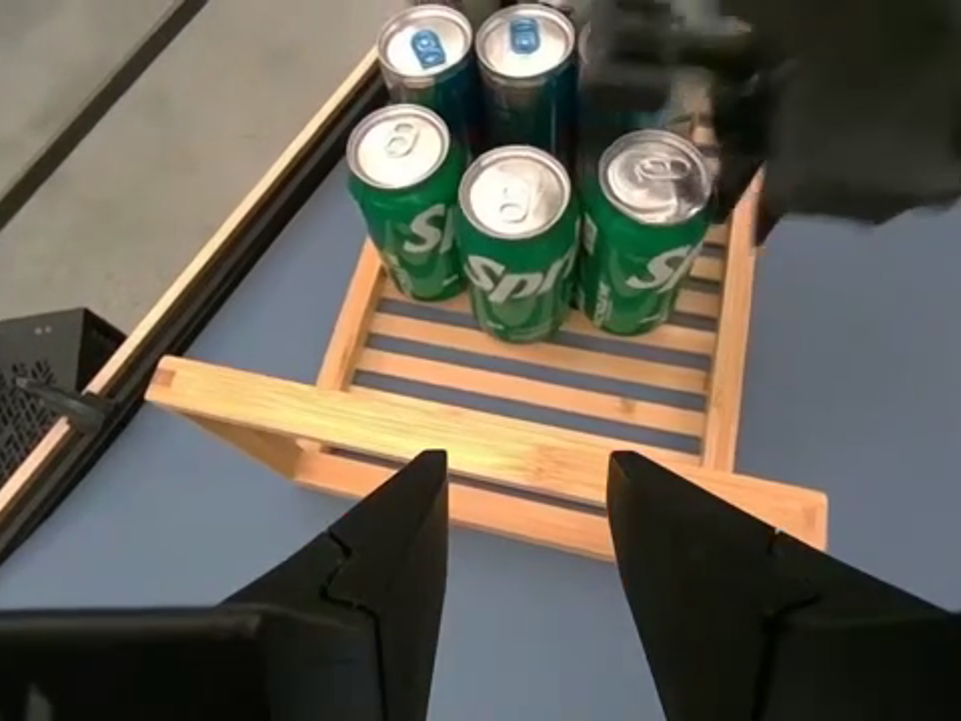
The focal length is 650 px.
1. From the camera's perspective, is 'to the right of the blue-tabbed can at pixel (x=425, y=39)' a wrong description of where the green can at pixel (x=647, y=197) is?
no
2. In a horizontally flipped copy of this image, which side of the green can at pixel (x=647, y=197) would the blue-tabbed can at pixel (x=425, y=39) be on, left or right?
right
3. Counting pixel rows from the top of the image, which of the green can at pixel (x=647, y=197) or the blue-tabbed can at pixel (x=425, y=39) has the lower row index?
the blue-tabbed can
